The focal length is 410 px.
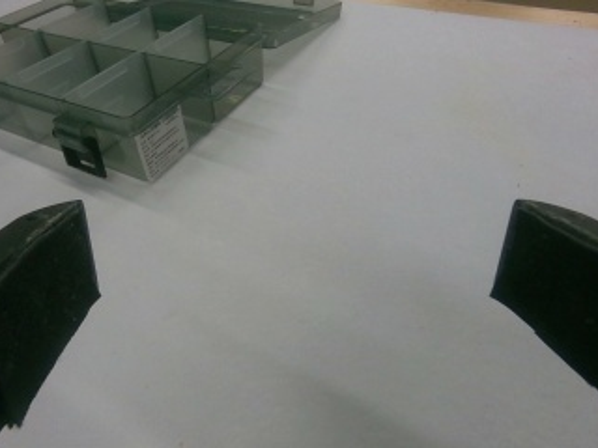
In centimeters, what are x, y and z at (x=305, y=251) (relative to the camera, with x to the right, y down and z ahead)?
(0.3, 1.2, 18.3)

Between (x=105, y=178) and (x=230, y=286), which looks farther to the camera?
(x=105, y=178)

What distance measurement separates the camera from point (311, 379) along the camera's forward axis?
14.2 centimetres

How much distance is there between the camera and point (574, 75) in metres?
0.289

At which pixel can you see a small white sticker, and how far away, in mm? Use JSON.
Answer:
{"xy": [159, 140], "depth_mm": 206}

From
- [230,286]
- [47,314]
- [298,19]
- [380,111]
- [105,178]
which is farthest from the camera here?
[298,19]

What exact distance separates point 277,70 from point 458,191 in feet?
0.559

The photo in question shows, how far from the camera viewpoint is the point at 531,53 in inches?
12.41

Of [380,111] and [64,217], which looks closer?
[64,217]

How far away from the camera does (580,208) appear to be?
0.659 ft

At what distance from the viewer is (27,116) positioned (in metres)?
0.224

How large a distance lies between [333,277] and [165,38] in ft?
0.622

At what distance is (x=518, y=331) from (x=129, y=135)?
184 millimetres

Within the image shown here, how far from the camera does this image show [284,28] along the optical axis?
0.341 m

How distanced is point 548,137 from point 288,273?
0.174m

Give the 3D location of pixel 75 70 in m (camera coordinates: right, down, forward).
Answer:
(-0.144, -0.100, 0.250)

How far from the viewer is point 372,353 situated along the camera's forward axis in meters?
0.149

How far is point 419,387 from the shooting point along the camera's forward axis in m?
0.141
